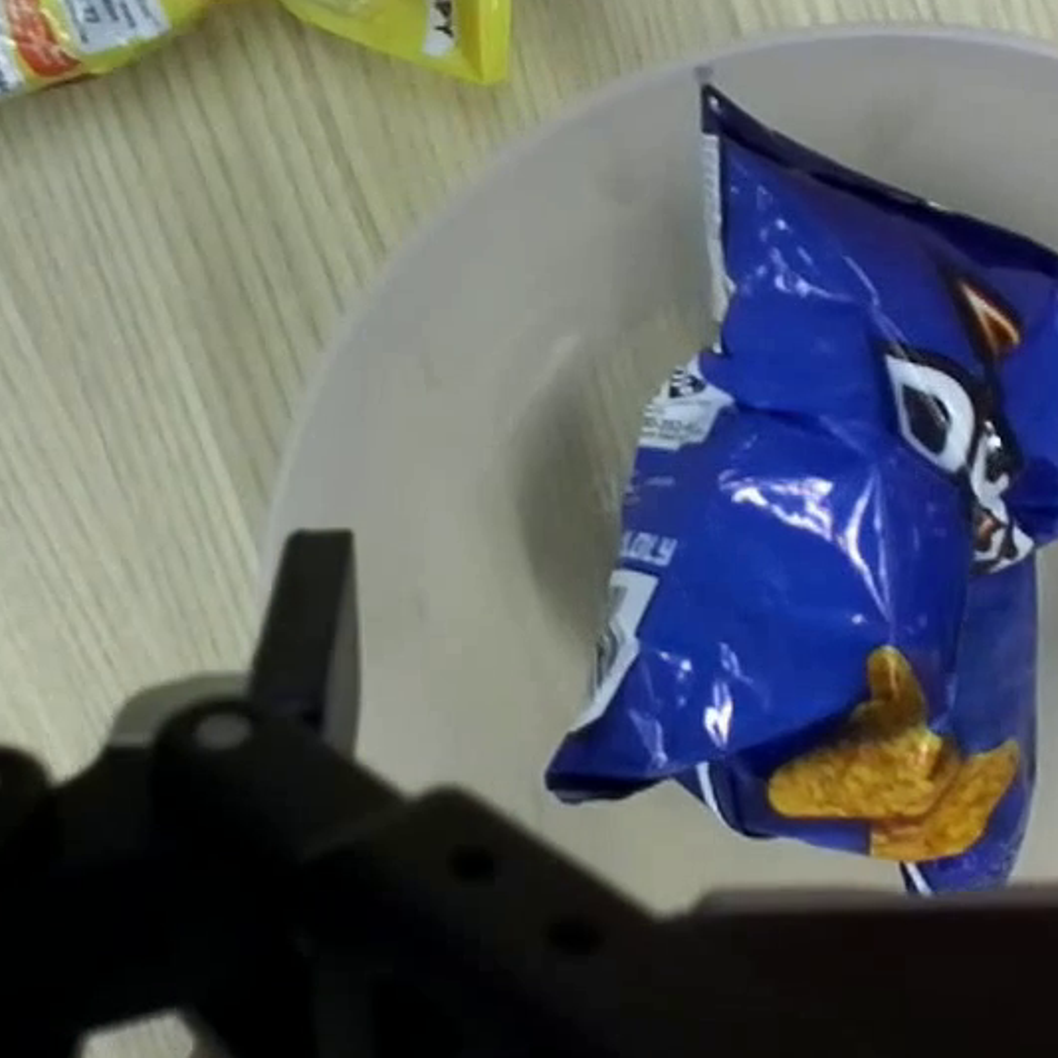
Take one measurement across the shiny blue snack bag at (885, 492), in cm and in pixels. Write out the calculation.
Real size: about 11.1 cm
Opposite edges: (799, 843), (954, 213)
Apparent size = sqrt((954 - 799)^2 + (843 - 213)^2) = 649 px
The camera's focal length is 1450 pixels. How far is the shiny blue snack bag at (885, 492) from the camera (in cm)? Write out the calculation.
Depth = focal length * real size / apparent size = 1450 * 11.1 / 649 = 24.8 cm
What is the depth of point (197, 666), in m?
0.341
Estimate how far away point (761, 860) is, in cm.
31.4
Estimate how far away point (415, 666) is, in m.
0.324
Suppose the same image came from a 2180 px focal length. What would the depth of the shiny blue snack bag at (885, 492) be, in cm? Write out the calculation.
Depth = focal length * real size / apparent size = 2180 * 11.1 / 649 = 37.3 cm
